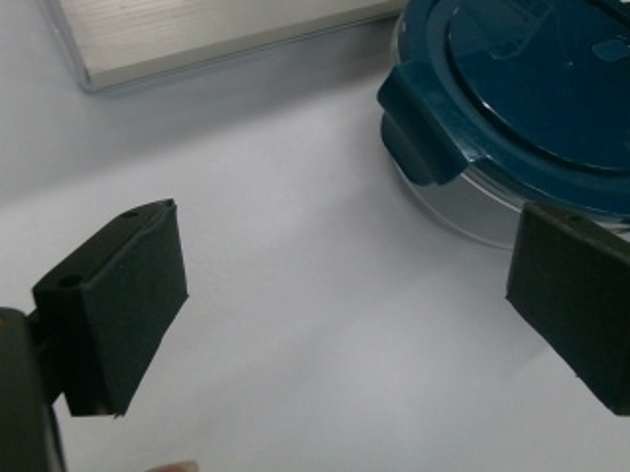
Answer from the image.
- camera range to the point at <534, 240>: 9.6 cm
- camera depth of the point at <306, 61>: 25.3 cm
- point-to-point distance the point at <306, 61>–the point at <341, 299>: 14.7 cm
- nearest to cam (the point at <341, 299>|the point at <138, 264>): the point at <138, 264>
